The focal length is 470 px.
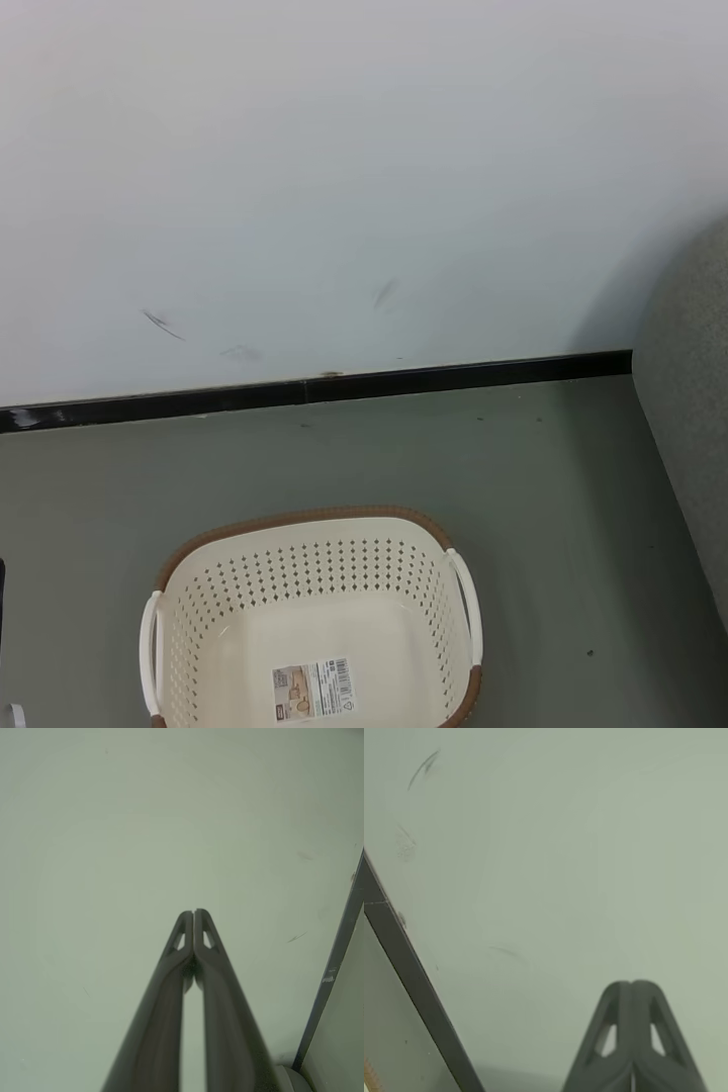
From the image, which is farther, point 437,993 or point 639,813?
point 437,993

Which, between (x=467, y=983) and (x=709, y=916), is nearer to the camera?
(x=709, y=916)

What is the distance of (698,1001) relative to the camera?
61.2 centimetres

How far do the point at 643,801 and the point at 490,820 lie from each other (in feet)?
0.58

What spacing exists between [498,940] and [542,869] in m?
0.14

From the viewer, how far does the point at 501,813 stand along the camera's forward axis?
55.5 cm

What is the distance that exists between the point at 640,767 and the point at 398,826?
0.984 ft

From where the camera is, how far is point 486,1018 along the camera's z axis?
0.77 m

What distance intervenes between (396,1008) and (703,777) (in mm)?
536

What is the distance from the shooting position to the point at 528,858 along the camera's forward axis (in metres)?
0.58

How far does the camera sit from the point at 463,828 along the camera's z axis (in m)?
0.58

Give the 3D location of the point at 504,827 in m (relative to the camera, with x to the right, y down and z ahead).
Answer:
(-0.046, -0.095, 0.563)

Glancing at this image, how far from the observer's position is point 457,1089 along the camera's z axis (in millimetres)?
836

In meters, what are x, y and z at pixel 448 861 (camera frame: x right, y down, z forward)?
(-0.117, -0.059, 0.615)

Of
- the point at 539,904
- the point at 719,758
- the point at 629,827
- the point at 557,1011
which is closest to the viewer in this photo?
the point at 719,758

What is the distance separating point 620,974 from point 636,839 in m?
0.20

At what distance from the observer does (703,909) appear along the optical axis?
545 mm

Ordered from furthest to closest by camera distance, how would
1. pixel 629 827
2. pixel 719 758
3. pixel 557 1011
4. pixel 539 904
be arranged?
pixel 557 1011 → pixel 539 904 → pixel 629 827 → pixel 719 758

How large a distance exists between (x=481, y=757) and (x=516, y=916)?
0.20 m

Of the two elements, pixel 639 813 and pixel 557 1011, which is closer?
pixel 639 813

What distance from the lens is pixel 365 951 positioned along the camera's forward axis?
67.8 centimetres

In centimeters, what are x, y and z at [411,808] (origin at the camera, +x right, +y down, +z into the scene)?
(-15.2, -11.7, 58.3)

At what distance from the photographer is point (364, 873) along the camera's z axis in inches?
25.76
